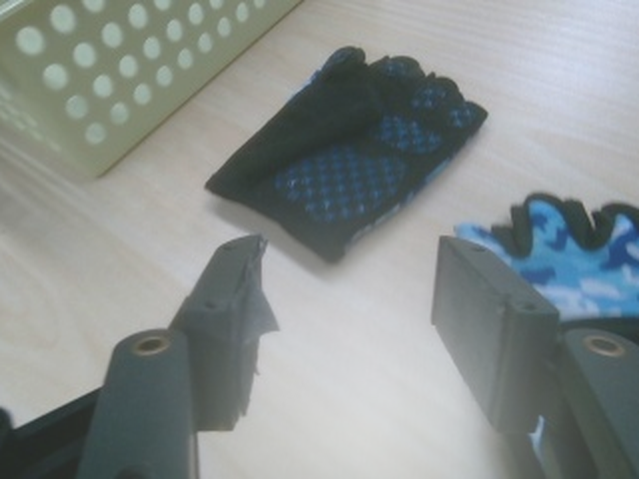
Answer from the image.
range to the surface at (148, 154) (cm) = 21
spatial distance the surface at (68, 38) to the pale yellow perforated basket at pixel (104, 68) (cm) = 2
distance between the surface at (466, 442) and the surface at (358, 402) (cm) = 3
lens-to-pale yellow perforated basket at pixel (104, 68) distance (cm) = 18
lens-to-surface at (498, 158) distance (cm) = 19
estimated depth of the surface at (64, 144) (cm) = 19
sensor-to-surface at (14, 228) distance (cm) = 20
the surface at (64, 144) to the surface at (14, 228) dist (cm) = 5
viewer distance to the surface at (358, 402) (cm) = 14
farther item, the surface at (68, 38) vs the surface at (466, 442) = surface at (68, 38)
